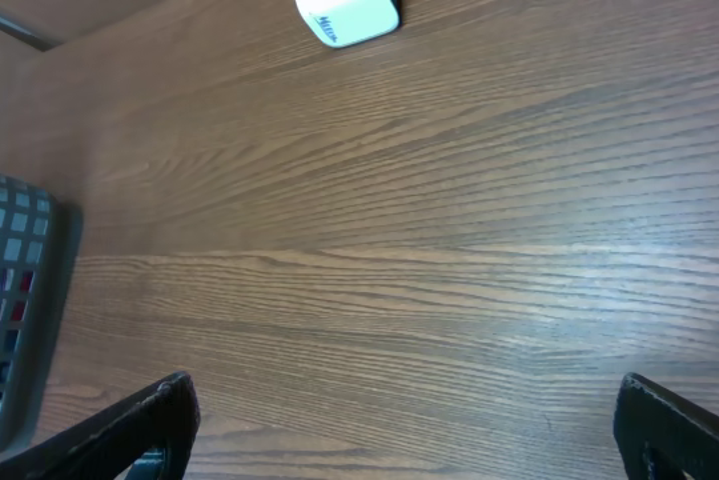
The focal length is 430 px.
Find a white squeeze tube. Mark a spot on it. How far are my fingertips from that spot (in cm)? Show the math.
Where the fingertips would meet: at (402, 396), depth: about 9.5 cm
White squeeze tube: at (346, 22), depth: about 40.9 cm
Forward = object depth - fingertip depth = 40.9 - 9.5 = 31.4 cm
Right of the fingertips: about -5.3 cm
Down from the fingertips: about -24.0 cm
Total distance = sqrt(forward^2 + right^2 + down^2) = sqrt(31.4^2 + (-5.3)^2 + (-24.0)^2) = 39.9 cm
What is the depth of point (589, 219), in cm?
30.6
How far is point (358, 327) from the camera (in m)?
0.371
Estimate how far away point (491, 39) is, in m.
0.370
